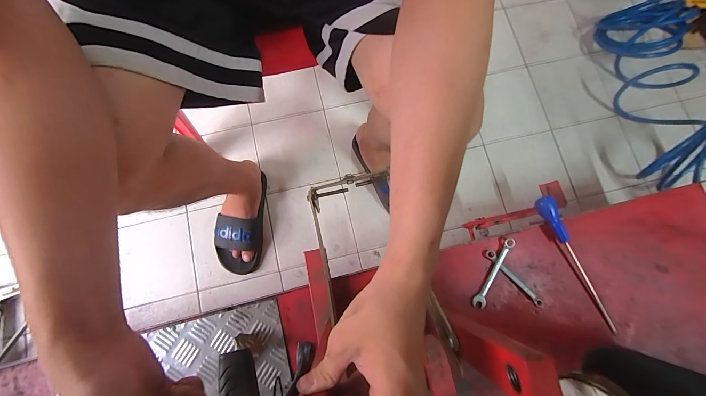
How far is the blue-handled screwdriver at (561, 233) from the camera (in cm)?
58.7
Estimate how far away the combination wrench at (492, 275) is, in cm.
59.5
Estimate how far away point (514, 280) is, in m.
0.59
